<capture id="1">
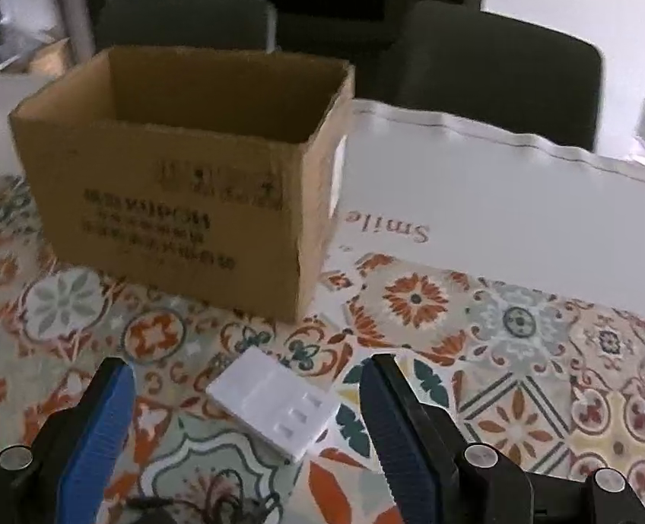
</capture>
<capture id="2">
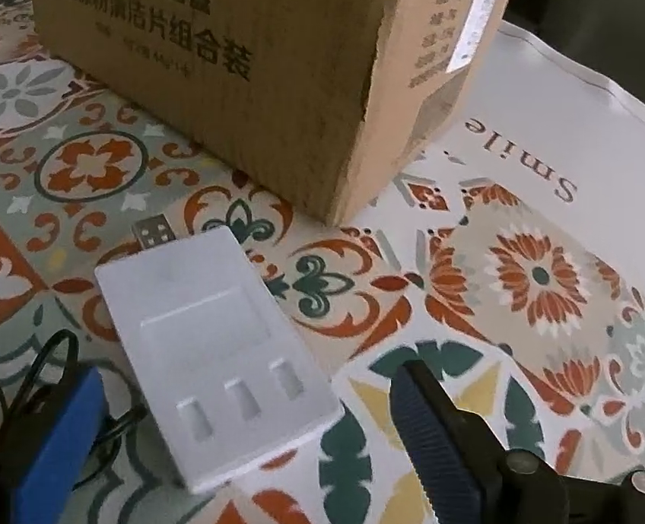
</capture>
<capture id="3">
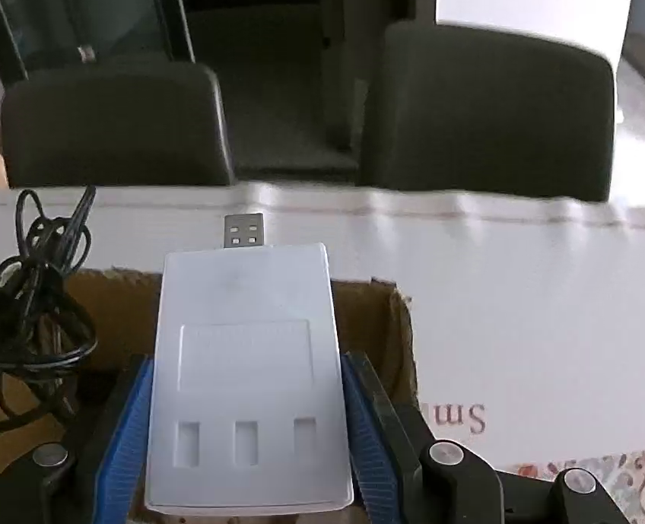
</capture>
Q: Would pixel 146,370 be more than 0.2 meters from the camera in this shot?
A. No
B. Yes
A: A.
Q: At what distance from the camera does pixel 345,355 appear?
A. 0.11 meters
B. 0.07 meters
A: A.
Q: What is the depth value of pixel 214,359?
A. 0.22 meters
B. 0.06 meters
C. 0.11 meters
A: C.
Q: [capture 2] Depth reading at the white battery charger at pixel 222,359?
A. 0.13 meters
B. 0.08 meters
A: A.
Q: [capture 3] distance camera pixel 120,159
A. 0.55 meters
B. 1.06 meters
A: A.
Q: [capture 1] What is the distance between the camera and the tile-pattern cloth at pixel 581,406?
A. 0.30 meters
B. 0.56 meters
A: A.
